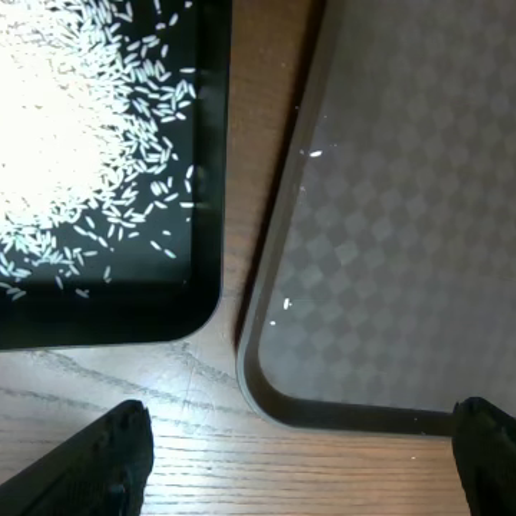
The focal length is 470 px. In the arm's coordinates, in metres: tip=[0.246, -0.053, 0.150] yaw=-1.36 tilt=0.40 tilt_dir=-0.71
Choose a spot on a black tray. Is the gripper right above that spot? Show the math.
Black tray: pixel (154, 307)
Where the gripper would land: (201, 264)
Gap right in the picture: about -0.023 m
Gap up in the picture: about -0.023 m
Picture right, in the arm's axes = (cos(yaw), sin(yaw)) = (cos(-1.36), sin(-1.36)) = (0.209, -0.978)
Picture up, in the arm's axes = (-sin(yaw), cos(yaw)) = (0.978, 0.209)
Move = gap right * picture right + gap up * picture up = -0.023 * (0.209, -0.978) + (-0.023) * (0.978, 0.209) = (-0.027, 0.018) m
New position = tip + move = (0.246, -0.053) + (-0.027, 0.018) = (0.219, -0.035) m
Length of the move = sqrt((-0.027)^2 + 0.018^2) = 0.032 m
Lined up (within 0.02 m)? 0.032 >= 0.02, so no
